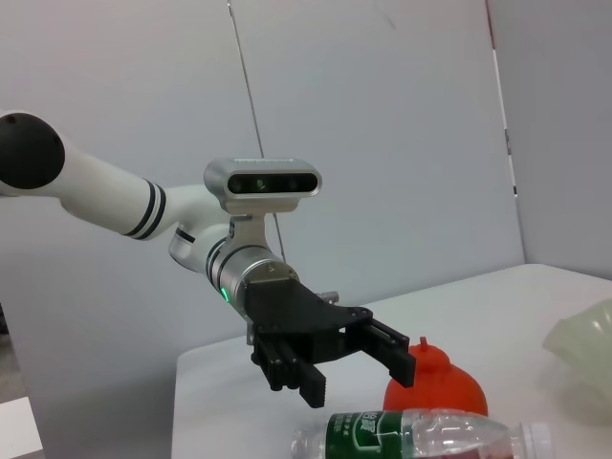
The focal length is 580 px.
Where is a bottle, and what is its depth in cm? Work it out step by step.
Position in the image: (443, 434)
Endpoints: (295, 434), (549, 434)
Size in pixels = 549 - 295 = 254 px
Physical size: about 17.6 cm
Distance = focal length * physical size / size in pixels = 580 * 17.6 / 254 = 40.2 cm
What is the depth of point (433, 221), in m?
0.948
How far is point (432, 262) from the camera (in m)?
0.957
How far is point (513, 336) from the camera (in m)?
0.678
